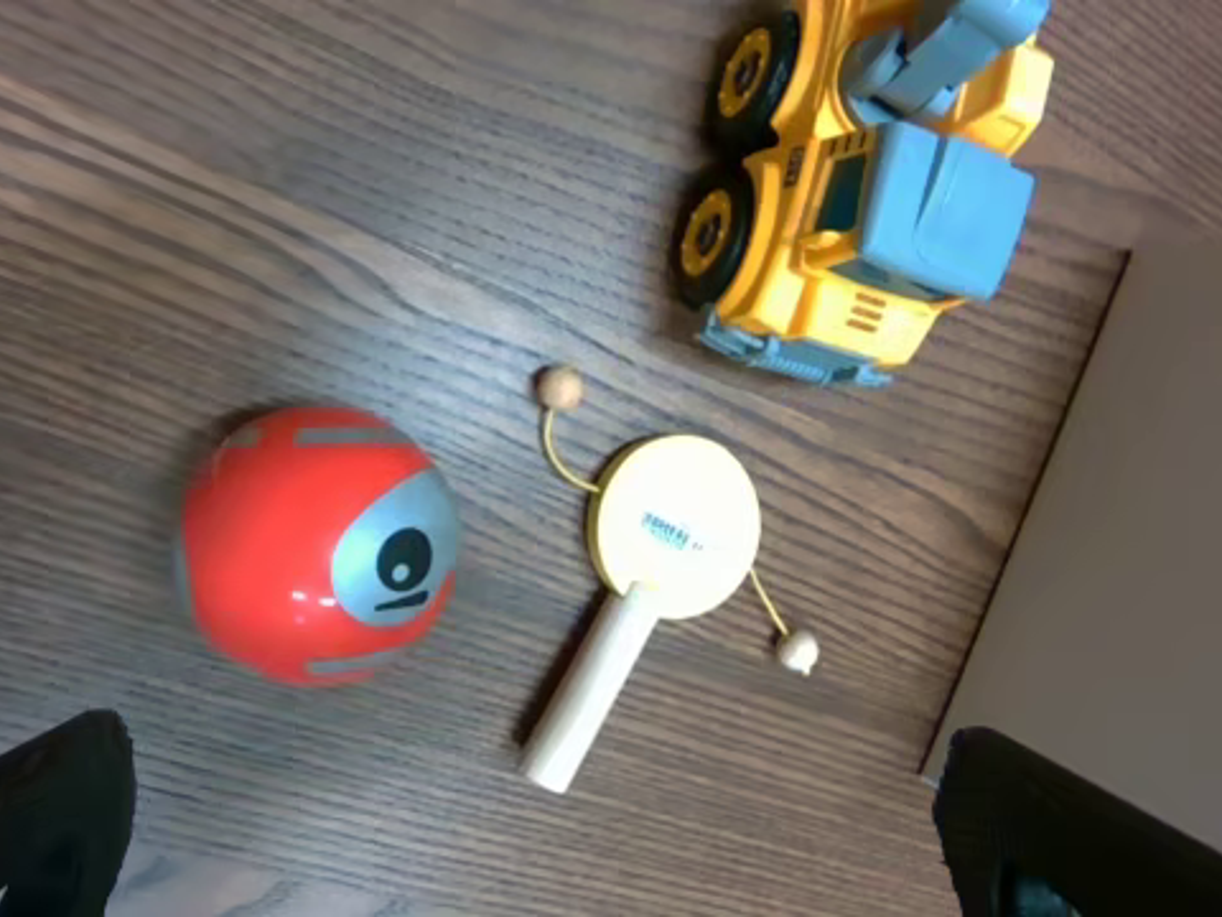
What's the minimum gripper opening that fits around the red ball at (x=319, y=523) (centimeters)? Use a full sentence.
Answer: The red ball at (x=319, y=523) is approximately 5.3 centimeters in width.
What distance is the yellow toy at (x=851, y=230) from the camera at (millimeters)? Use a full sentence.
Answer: Seen from the camera, the yellow toy at (x=851, y=230) lies at a depth of 176 millimeters.
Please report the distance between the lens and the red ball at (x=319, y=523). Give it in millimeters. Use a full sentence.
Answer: The red ball at (x=319, y=523) appears at a camera distance of 153 millimeters.
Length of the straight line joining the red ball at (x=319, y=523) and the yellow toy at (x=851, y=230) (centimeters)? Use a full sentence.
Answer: The vector from the red ball at (x=319, y=523) to the yellow toy at (x=851, y=230) has a length of 12.5 centimeters.
